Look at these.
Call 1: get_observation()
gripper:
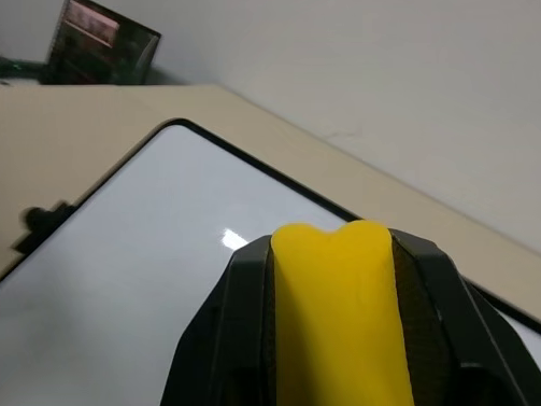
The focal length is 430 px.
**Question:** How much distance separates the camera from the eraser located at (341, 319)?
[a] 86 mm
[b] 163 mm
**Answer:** [a] 86 mm

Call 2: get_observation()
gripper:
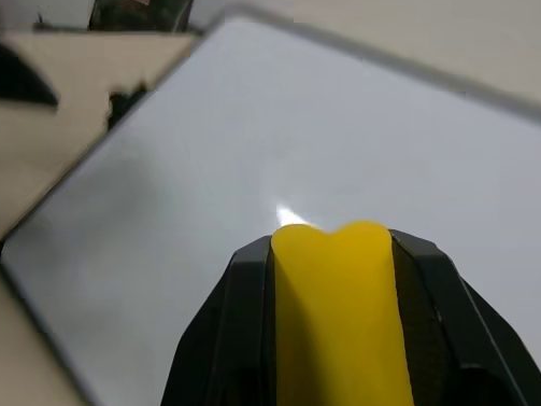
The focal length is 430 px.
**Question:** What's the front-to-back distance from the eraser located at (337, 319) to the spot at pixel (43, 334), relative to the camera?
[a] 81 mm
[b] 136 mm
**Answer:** [b] 136 mm

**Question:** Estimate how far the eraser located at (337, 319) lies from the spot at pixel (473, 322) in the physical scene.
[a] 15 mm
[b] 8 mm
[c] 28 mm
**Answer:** [c] 28 mm

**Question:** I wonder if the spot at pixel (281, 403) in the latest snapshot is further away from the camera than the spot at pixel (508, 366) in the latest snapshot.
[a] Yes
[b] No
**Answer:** [a] Yes

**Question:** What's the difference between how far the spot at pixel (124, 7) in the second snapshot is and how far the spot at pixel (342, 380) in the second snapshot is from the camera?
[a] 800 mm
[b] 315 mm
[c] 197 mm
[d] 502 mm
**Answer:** [a] 800 mm

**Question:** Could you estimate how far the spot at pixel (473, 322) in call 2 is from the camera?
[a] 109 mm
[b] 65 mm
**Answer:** [b] 65 mm

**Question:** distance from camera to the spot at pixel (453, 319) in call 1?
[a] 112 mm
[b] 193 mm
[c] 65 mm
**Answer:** [c] 65 mm

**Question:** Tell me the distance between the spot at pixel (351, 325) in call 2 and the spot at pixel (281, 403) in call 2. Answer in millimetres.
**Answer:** 20 mm

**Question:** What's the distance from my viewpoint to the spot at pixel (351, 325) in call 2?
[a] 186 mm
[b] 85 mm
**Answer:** [b] 85 mm

